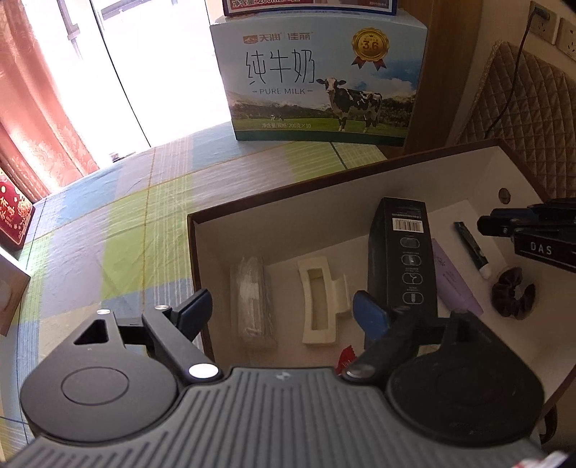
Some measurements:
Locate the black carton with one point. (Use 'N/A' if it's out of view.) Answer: <401, 259>
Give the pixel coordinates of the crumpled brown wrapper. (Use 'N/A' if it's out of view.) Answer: N/A
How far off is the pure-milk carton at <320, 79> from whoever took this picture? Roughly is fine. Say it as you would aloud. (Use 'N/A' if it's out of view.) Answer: Three hundred twelve millimetres.
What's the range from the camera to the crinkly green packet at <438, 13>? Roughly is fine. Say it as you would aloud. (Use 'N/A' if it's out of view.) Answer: N/A
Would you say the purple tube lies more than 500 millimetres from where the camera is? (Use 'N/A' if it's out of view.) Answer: No.
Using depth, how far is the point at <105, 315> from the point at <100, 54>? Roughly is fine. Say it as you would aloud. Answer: One thousand four hundred seventy-six millimetres.
